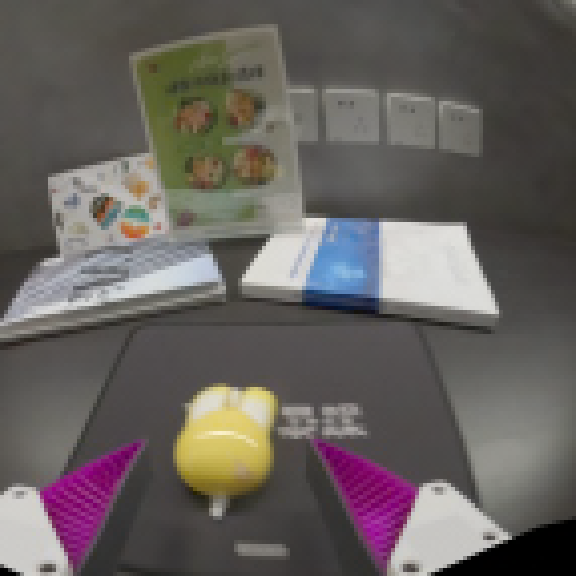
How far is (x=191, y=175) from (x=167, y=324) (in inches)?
9.69

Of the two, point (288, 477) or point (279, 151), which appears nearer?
point (288, 477)

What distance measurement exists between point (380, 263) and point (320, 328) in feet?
0.436

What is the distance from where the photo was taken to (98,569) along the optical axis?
0.060 meters

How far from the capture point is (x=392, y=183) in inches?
22.50

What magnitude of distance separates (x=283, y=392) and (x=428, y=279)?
9.04 inches

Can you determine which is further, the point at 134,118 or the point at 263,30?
the point at 134,118

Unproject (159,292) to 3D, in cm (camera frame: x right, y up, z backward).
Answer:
(-14.1, -0.3, -37.1)

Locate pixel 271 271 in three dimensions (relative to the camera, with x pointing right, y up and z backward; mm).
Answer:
(-18, 19, -410)

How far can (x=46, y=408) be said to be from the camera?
24.5 cm

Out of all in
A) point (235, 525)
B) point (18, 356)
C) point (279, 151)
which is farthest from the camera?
point (279, 151)

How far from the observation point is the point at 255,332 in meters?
0.343

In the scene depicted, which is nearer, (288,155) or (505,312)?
(505,312)

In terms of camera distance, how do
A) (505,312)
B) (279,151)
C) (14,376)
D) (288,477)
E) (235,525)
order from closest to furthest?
1. (235,525)
2. (288,477)
3. (14,376)
4. (505,312)
5. (279,151)

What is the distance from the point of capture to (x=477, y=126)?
0.510 meters

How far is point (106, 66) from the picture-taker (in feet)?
1.469

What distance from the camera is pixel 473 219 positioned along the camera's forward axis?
1.971 ft

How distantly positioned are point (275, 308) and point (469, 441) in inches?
9.56

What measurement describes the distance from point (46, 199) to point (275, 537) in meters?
0.683

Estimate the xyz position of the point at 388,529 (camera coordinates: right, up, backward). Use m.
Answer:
(0.033, -0.068, -0.081)

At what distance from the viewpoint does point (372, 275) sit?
400 mm

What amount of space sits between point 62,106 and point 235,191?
366 mm

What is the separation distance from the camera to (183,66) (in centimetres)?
40.4
